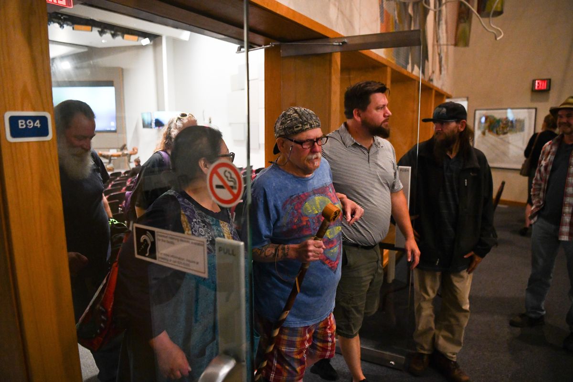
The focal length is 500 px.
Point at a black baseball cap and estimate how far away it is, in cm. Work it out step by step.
Location: (448, 112)
Endpoints: (421, 120), (465, 110)
Size in the image = √((465 - 421)² + (120 - 110)²) = 45 px
True size ≈ 21.1 cm
Distance = focal length × true size / size in the image = 500 × 21.1 / 45 = 234.4 cm
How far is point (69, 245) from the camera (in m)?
1.243
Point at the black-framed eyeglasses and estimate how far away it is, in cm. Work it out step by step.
Location: (310, 141)
Endpoints: (284, 138), (327, 140)
Size in the image = √((327 - 284)² + (140 - 138)²) = 43 px
True size ≈ 14.7 cm
Distance = focal length × true size / size in the image = 500 × 14.7 / 43 = 170.9 cm
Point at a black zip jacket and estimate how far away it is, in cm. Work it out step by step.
Location: (467, 207)
Endpoints: (432, 138), (462, 270)
Size in the image = √((462 - 432)² + (270 - 138)²) = 135 px
True size ≈ 64.0 cm
Distance = focal length × true size / size in the image = 500 × 64.0 / 135 = 237.0 cm
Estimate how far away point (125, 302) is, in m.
1.157
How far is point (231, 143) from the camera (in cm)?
101.1
